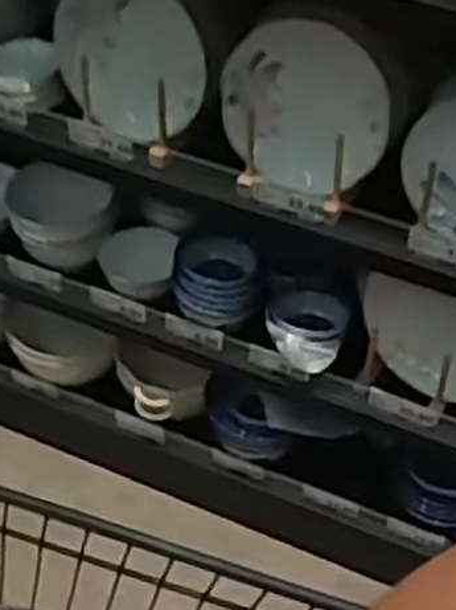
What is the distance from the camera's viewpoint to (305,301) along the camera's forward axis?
4.479 ft

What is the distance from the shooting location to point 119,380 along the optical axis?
1586 mm

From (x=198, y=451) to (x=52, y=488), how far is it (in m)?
0.335

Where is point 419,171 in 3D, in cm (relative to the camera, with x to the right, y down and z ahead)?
(21.6, -15.0, 110.7)

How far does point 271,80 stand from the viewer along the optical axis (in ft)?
3.840

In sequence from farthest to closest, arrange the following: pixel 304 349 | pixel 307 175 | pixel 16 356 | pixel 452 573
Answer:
pixel 16 356 > pixel 304 349 > pixel 307 175 > pixel 452 573

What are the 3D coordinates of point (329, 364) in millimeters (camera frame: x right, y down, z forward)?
(137, 80, 1313)

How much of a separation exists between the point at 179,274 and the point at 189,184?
0.546ft

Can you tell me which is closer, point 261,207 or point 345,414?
point 261,207

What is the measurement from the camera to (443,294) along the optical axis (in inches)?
44.52

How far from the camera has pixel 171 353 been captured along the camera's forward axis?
146.1 cm

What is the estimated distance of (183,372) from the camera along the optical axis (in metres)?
1.479

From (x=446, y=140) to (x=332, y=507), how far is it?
67.4 centimetres

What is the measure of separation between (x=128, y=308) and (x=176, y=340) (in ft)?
0.276

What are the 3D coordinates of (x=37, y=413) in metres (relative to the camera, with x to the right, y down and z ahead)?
(-0.328, 0.189, 1.725)

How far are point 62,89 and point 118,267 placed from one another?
0.892 feet

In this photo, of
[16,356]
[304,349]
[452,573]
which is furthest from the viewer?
[16,356]

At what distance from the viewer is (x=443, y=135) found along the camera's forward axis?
106.2cm

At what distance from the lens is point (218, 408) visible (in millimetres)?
1488

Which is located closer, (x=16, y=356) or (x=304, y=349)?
(x=304, y=349)

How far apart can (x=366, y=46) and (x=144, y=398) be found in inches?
29.06

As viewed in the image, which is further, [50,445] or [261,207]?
[50,445]

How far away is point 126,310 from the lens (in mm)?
1454
